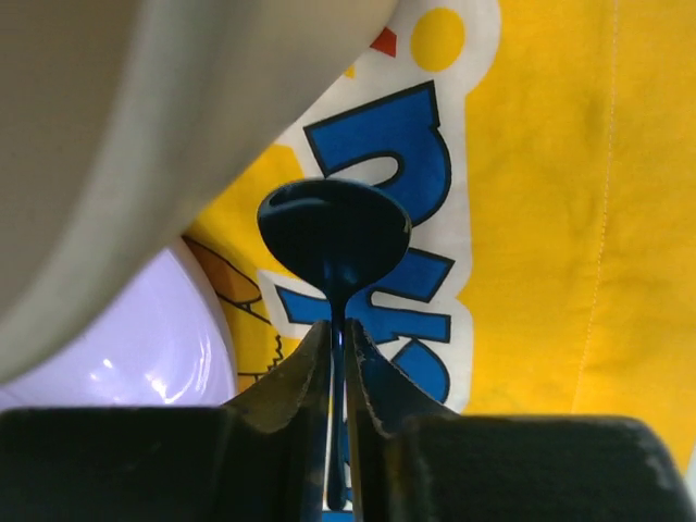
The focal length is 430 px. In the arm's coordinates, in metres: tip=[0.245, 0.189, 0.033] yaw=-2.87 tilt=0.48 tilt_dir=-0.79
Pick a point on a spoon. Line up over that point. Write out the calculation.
Spoon: at (337, 233)
Where the gripper would land: (348, 298)
Error right in the image ≈ 0.004 m
Error up in the image ≈ 0.039 m
Image right, in the arm's axes = (cos(yaw), sin(yaw)) = (cos(-2.87), sin(-2.87)) = (-0.963, -0.268)
Image up, in the arm's axes = (-sin(yaw), cos(yaw)) = (0.268, -0.963)
Move = error right × image right + error up × image up = 0.004 × (-0.963, -0.268) + 0.039 × (0.268, -0.963) = (0.007, -0.039) m
Goal = tip + move = (0.245, 0.189) + (0.007, -0.039) = (0.252, 0.150) m
Distance to move = √(0.007² + (-0.039)²) = 0.040 m
Lined up to begin with (within 0.02 m)? 0.040 ≥ 0.02, so no
